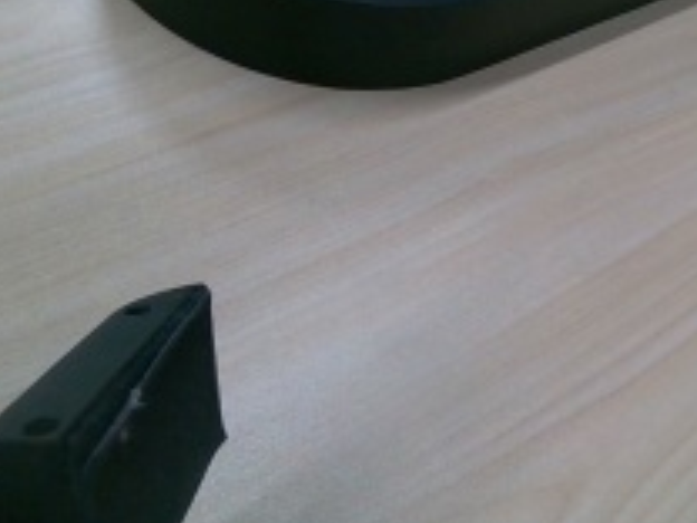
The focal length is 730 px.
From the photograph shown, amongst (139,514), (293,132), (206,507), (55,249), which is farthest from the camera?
(293,132)

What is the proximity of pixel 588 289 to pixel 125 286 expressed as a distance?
11.1 cm

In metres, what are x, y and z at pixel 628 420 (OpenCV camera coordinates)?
(0.065, 0.037, 0.163)

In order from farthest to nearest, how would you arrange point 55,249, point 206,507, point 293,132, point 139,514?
1. point 293,132
2. point 55,249
3. point 206,507
4. point 139,514

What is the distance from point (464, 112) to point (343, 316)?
0.257 ft

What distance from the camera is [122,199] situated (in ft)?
0.575

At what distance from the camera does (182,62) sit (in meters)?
0.202

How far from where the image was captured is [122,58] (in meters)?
0.198

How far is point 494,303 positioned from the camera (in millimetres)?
176

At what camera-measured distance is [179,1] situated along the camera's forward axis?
197 mm

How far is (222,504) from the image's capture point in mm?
141

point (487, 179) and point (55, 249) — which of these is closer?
point (55, 249)

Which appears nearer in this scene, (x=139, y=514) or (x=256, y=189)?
(x=139, y=514)

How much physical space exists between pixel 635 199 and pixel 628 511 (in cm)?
9.1

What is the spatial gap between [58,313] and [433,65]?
0.389 feet

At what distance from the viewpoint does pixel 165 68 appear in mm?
199

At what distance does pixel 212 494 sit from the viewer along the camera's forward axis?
0.465 feet

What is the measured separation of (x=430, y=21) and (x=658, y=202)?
8.3 cm

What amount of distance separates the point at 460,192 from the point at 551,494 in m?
0.081

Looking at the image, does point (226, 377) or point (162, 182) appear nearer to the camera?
point (226, 377)

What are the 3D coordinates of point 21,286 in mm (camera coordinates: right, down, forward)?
(-68, 5, 159)

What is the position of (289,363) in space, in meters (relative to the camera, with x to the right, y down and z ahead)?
(-0.012, 0.022, 0.159)

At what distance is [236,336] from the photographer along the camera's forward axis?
0.161m
